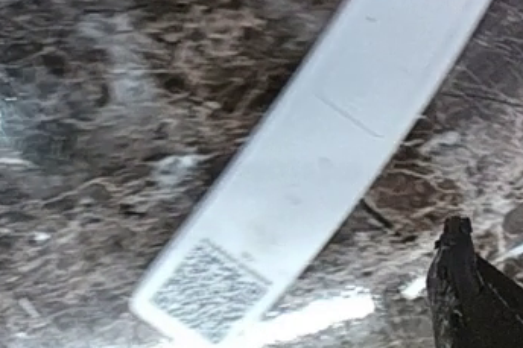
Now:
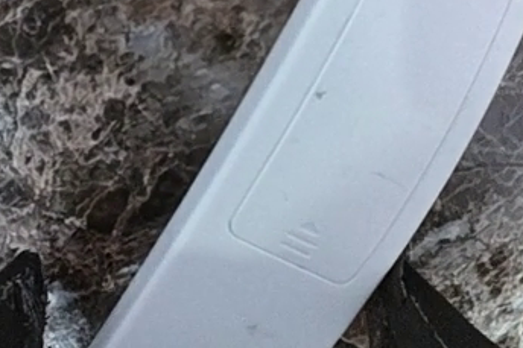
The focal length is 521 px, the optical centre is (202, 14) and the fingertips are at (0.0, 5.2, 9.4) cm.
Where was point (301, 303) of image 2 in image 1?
[353, 147]
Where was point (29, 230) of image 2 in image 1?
[181, 109]
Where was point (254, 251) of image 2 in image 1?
[329, 109]
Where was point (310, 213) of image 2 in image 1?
[363, 88]
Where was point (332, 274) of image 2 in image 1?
[373, 129]
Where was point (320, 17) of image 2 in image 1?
out of view
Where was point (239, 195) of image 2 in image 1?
[323, 73]
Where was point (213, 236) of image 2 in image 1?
[306, 97]
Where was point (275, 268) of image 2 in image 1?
[340, 122]
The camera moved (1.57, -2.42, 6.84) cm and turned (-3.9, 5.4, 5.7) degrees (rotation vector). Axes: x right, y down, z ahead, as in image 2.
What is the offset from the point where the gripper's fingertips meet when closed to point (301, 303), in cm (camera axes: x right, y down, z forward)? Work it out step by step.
Match in image 1: (353, 147)
Lens distortion: too large to triangulate
Estimated depth ~ 7.6 cm
Right of the camera ~ 1.6 cm
Down from the camera ~ 4.8 cm
From the fingertips = (right, down, depth) - fingertips = (1.6, 4.8, 7.6) - (0.0, 5.2, 9.4) = (1.6, -0.4, -1.8) cm
Between the fingers? maybe
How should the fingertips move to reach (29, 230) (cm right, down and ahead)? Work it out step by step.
Match in image 1: (181, 109)
Lens distortion: too large to triangulate
Estimated depth ~ 9.8 cm
Right of the camera ~ -3.6 cm
Down from the camera ~ 4.5 cm
From the fingertips = (right, down, depth) - fingertips = (-3.6, 4.5, 9.8) - (0.0, 5.2, 9.4) = (-3.6, -0.7, 0.4) cm
Between the fingers? maybe
